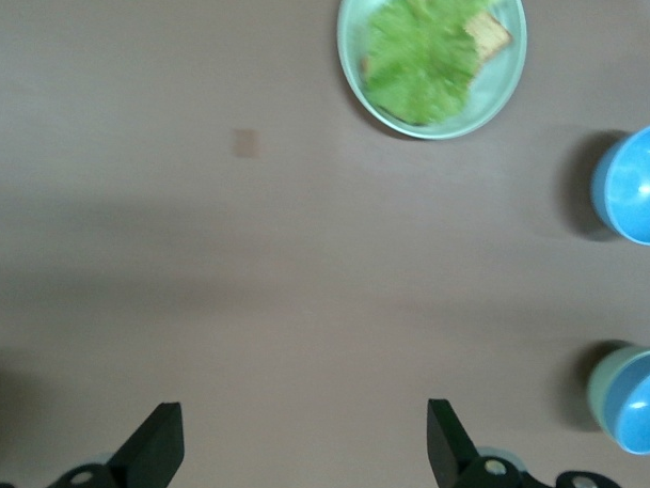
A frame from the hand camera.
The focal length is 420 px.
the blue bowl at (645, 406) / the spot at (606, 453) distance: 11.2 cm
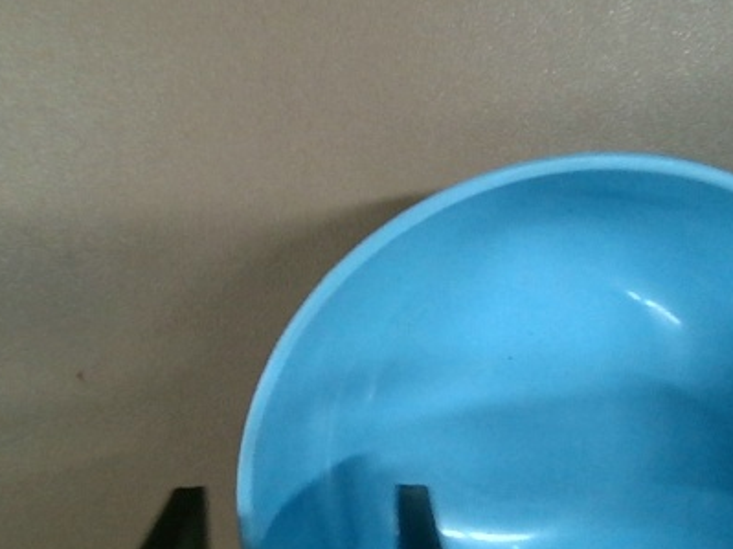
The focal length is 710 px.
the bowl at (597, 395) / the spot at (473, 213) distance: 6.2 cm
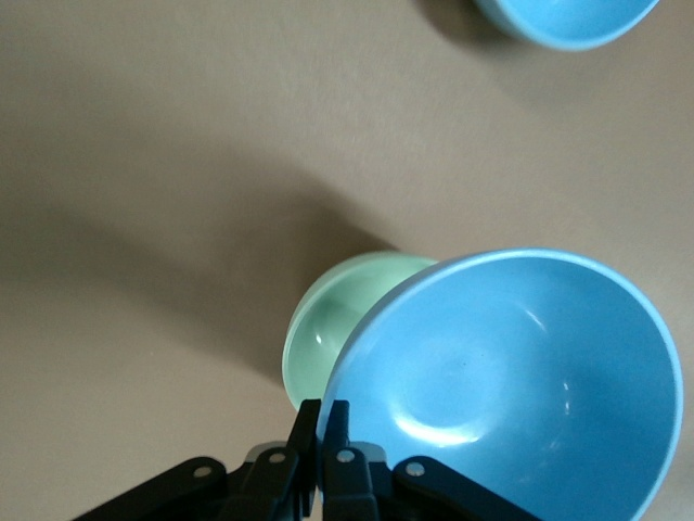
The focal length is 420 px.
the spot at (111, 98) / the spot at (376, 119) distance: 15.3 cm
